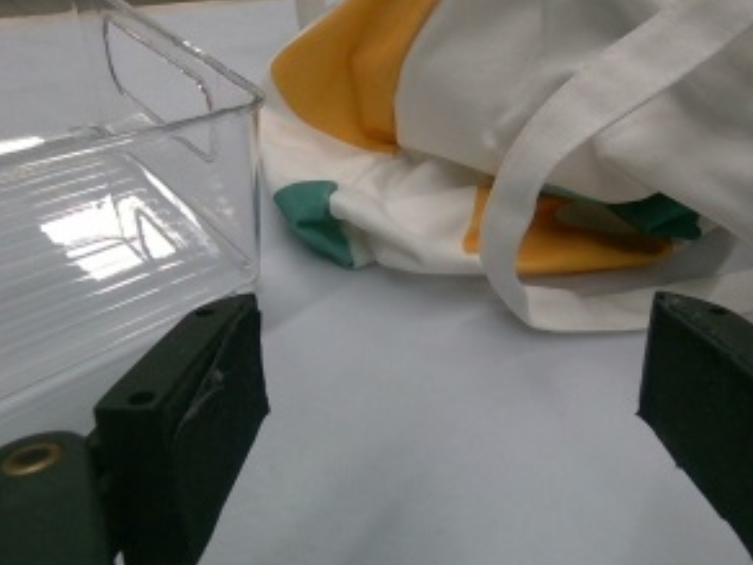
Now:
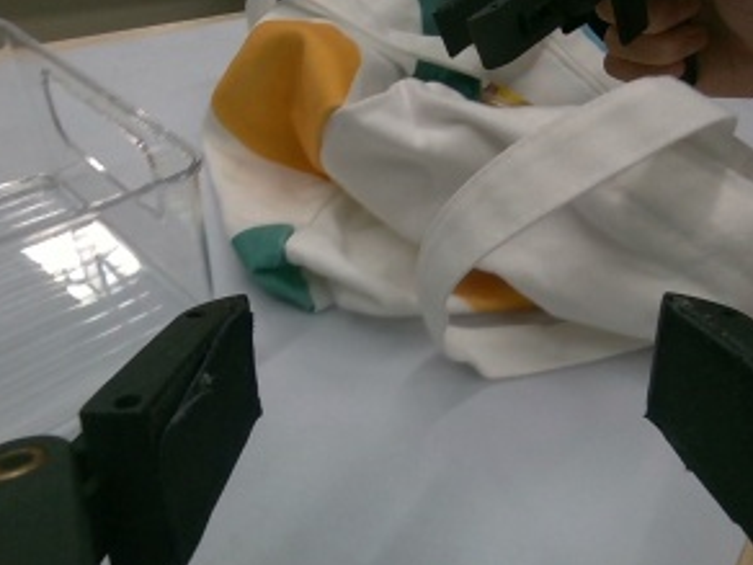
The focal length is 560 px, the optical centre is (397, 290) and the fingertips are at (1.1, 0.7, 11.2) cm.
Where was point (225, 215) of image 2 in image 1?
[267, 173]
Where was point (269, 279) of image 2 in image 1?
[311, 233]
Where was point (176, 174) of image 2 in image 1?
[235, 108]
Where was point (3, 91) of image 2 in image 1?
[59, 46]
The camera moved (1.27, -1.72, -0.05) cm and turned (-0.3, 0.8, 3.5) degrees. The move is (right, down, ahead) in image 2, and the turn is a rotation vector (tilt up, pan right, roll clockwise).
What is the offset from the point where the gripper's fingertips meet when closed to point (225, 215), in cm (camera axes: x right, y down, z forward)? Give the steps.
Match in image 1: (267, 173)
Lens distortion: small
With the camera's turn undone = (267, 173) rotated by (0.3, -0.8, -3.5) degrees = (252, 178)
Shift in y = 178 - 215 = -37 px
Pixels from centre = 178 - 290 = -112 px
Depth = (focal length * move down - pixels from centre * move ahead) / shift = (560 * (-1.72) - (-112) * (-0.05)) / (-37) = (-963.2 - 5.6) / (-37) = -968.8 / (-37) = 26.2 cm
Right of the camera = (x - centre x) * depth / focal length = (225 - 397) * 26.2 / 560 = -8.0 cm
Down from the camera = (y - centre y) * depth / focal length = (215 - 290) * 26.2 / 560 = -3.5 cm
Offset = (right, down, depth) - fingertips = (-8.0, -3.5, 26.2) - (1.1, 0.7, 11.2) = (-9.1, -4.2, 15.0) cm
Between the fingers? no
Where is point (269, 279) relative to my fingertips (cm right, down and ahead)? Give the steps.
Match in image 1: (311, 233)
Lens distortion: small
With the camera's turn undone = (311, 233) rotated by (0.3, -0.8, -3.5) degrees = (300, 236)
Shift in y = 236 - 279 = -43 px
Pixels from centre = 236 - 290 = -54 px
Depth = (focal length * move down - pixels from centre * move ahead) / shift = (560 * (-1.72) - (-54) * (-0.05)) / (-43) = (-963.2 - 2.7) / (-43) = -965.9 / (-43) = 22.5 cm
Right of the camera = (x - centre x) * depth / focal length = (269 - 397) * 22.5 / 560 = -5.1 cm
Down from the camera = (y - centre y) * depth / focal length = (279 - 290) * 22.5 / 560 = -0.4 cm
Offset = (right, down, depth) - fingertips = (-5.1, -0.4, 22.5) - (1.1, 0.7, 11.2) = (-6.2, -1.1, 11.3) cm
Between the fingers? no
